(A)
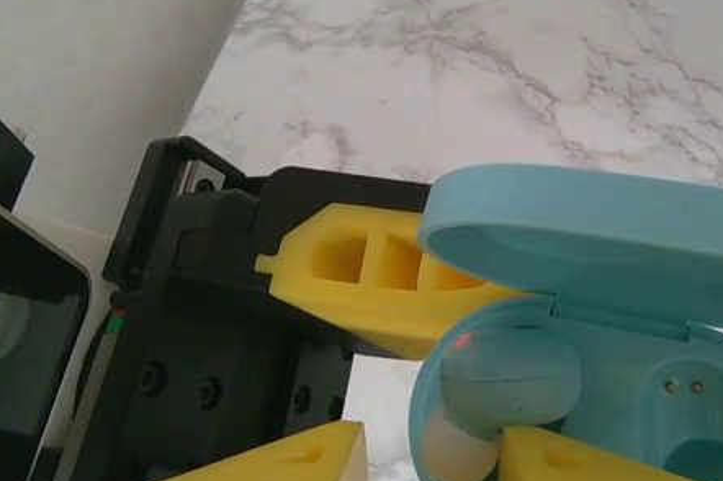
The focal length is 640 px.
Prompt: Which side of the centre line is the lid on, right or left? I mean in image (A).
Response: right

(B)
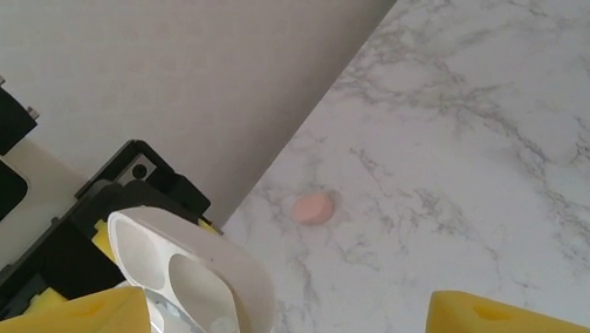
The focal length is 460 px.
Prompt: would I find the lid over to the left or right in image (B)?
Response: left

